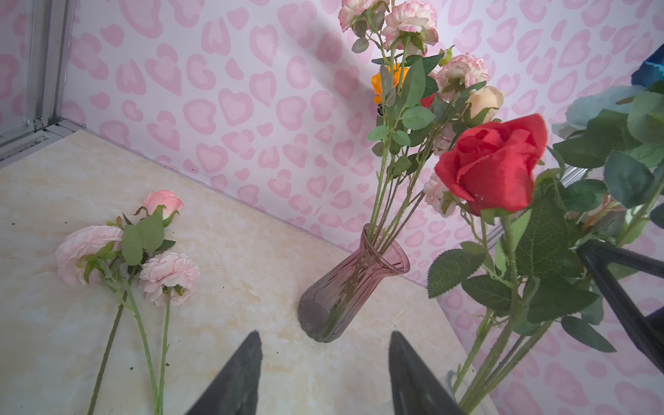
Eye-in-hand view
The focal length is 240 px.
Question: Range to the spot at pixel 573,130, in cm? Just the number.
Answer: 25.2

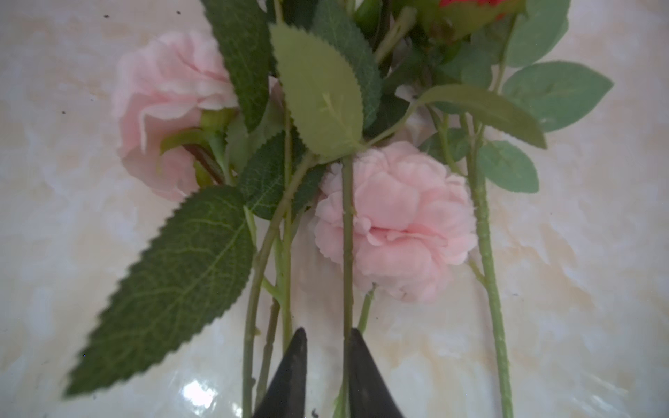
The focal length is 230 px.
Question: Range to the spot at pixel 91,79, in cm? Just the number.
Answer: 14.5

